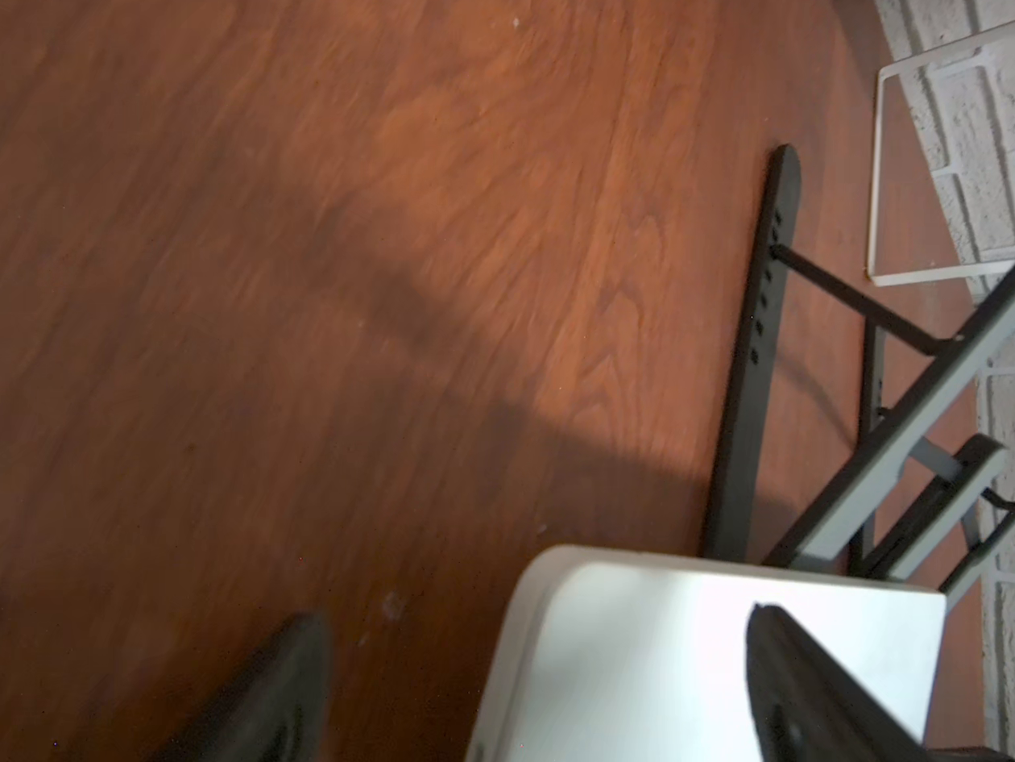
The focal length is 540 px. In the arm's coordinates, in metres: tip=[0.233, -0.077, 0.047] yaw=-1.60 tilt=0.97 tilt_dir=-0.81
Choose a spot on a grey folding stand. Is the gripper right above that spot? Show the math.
Grey folding stand: pixel (834, 525)
Spot straight below the gripper: (542, 624)
Gap right in the picture ≈ 0.137 m
Gap up in the picture ≈ -0.003 m
Picture right, in the arm's axes = (cos(yaw), sin(yaw)) = (cos(-1.60), sin(-1.60)) = (-0.029, -1.000)
Picture up, in the arm's axes = (-sin(yaw), cos(yaw)) = (1.000, -0.029)
Move = gap right · picture right + gap up · picture up = 0.137 · (-0.029, -1.000) + (-0.003) · (1.000, -0.029) = (-0.007, -0.137) m
Goal = tip + move = (0.233, -0.077) + (-0.007, -0.137) = (0.226, -0.214) m
Length of the move = √((-0.007)² + (-0.137)²) = 0.137 m
Lined up (within 0.02 m)? 0.137 ≥ 0.02, so no
